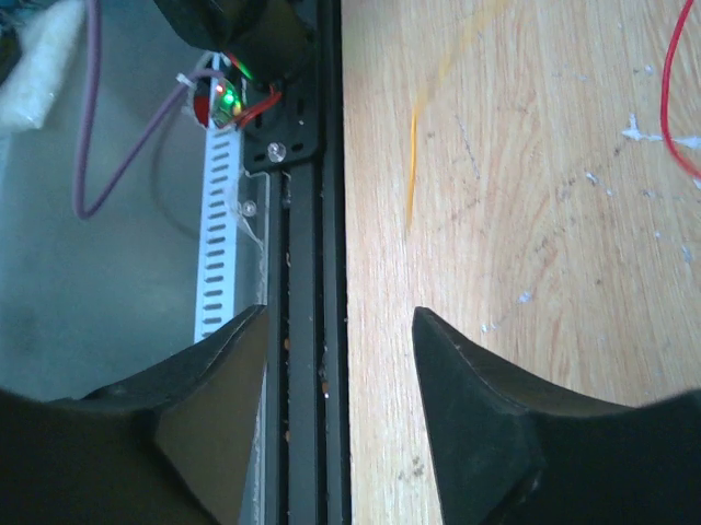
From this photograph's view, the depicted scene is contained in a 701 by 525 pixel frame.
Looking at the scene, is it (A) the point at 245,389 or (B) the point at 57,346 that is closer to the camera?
(A) the point at 245,389

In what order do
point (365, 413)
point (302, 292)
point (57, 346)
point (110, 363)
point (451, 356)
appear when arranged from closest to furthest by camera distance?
point (451, 356)
point (365, 413)
point (302, 292)
point (110, 363)
point (57, 346)

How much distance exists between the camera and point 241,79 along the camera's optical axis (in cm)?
35.7

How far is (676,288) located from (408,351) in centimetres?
14.9

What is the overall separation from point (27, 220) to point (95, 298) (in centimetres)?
16.5

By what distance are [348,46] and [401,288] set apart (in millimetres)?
205

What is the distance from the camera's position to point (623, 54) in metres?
0.255

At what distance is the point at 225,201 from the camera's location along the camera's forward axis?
0.360 metres

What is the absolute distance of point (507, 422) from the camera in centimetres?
7.6

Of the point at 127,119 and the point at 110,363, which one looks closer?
the point at 110,363

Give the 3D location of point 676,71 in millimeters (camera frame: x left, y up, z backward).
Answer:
(-183, 110, -241)

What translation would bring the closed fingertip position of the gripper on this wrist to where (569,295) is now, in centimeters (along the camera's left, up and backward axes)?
(-12.7, 0.1, -9.2)

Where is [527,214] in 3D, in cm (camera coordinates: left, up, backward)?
(-10.6, 3.0, -25.9)

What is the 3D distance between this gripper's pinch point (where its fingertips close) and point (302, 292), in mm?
167

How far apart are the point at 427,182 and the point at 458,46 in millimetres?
103

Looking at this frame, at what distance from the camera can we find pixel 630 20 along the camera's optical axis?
0.258 m

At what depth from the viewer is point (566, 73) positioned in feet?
0.876

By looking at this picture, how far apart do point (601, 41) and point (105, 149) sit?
45.0cm

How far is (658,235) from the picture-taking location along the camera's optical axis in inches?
8.99

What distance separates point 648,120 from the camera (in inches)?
9.53

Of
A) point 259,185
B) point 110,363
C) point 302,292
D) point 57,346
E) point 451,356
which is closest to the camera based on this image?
point 451,356

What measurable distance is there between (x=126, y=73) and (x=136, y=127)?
77mm

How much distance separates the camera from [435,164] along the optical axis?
0.292 metres

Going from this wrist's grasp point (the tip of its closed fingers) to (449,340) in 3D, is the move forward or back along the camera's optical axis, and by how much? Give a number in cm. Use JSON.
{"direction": "back", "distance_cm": 2.8}

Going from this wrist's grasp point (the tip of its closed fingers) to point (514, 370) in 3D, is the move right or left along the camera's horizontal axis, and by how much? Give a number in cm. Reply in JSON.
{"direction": "right", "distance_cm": 3.9}

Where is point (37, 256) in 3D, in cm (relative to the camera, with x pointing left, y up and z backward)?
(34.0, 0.9, -45.9)
